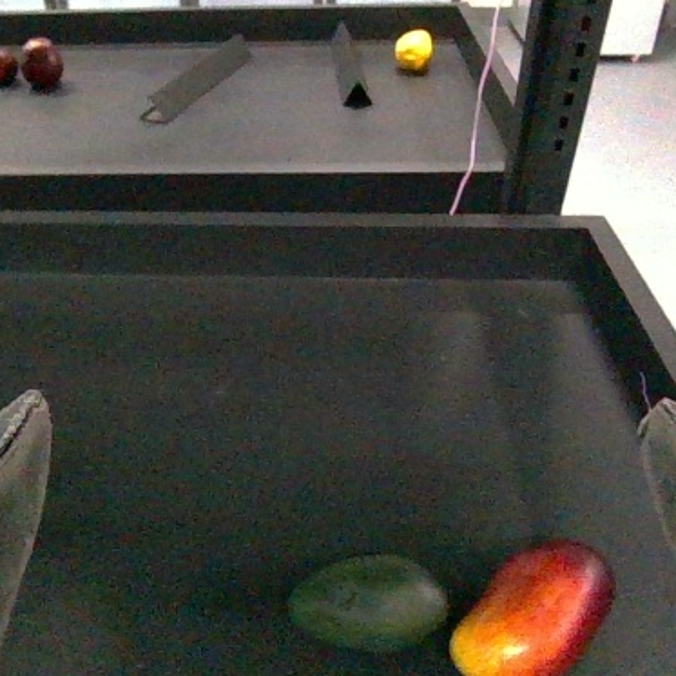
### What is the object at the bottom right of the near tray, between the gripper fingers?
It is a red and yellow fruit that looks like a mango.

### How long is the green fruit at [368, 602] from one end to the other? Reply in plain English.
Along its longest axis, the green fruit at [368, 602] measures 3.9 inches.

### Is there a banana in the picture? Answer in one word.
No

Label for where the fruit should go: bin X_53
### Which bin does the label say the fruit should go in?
Bin X_53

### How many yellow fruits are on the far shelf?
Just one

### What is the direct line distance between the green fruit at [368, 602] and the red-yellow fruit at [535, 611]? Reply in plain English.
Measured in 3D, the distance from the green fruit at [368, 602] to the red-yellow fruit at [535, 611] is 3.9 inches.

